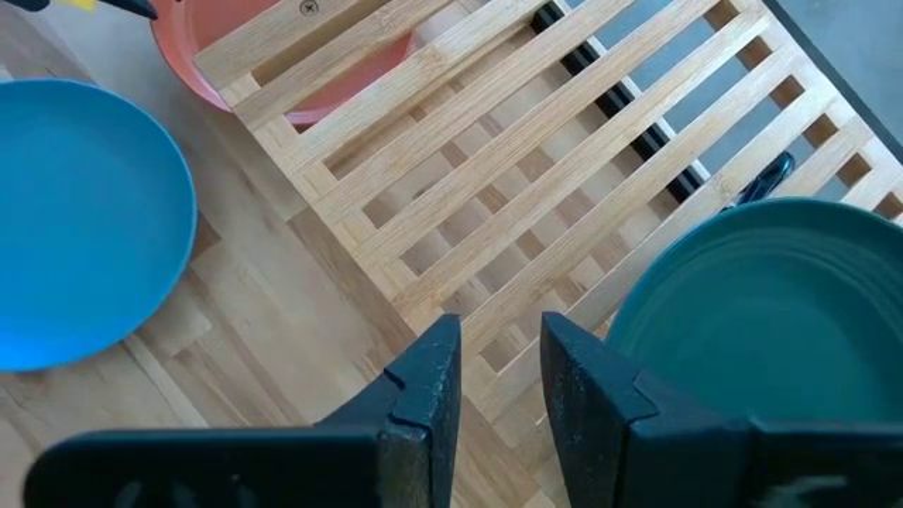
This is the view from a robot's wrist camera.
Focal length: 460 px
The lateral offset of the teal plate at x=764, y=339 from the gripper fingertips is 12.1 cm right.
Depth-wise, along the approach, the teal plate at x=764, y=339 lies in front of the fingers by 7.5 cm.
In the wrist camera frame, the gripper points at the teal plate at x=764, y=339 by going down.
